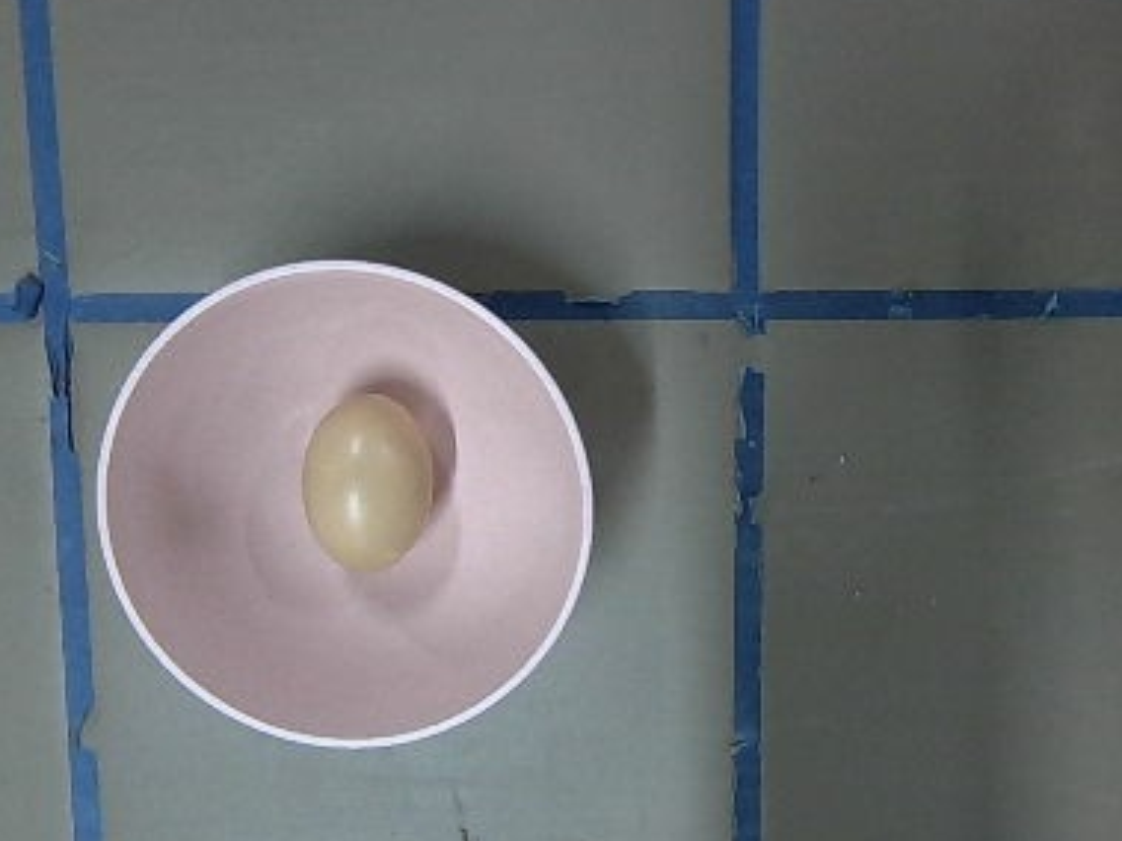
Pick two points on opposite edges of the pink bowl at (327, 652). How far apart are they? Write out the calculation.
Real size ≈ 14.9 cm
Opposite edges: (344, 262), (344, 744)
Size in the image = 744 - 262 = 482 px
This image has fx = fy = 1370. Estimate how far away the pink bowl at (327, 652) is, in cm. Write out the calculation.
Distance = focal length · real size / size in the image = 1370 · 14.9 / 482 = 42.4 cm
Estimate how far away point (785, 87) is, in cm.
46.5
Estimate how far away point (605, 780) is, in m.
0.499
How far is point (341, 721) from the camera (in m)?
0.431
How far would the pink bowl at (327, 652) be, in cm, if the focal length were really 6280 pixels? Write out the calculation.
Distance = focal length · real size / size in the image = 6280 · 14.9 / 482 = 194.1 cm
